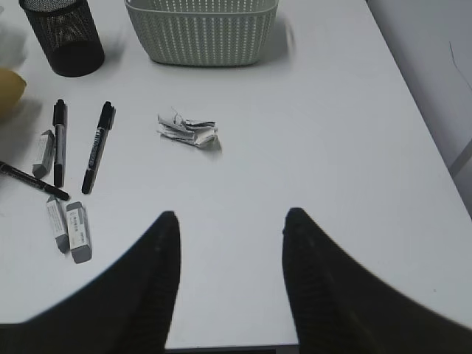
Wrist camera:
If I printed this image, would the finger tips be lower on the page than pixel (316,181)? yes
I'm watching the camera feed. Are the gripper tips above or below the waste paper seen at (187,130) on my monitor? below
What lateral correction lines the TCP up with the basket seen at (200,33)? 0.034 m left
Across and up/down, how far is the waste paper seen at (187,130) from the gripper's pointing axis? 0.047 m left / 0.061 m down
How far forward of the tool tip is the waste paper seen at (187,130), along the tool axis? 0.289 m
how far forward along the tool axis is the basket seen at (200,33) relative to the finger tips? 0.383 m
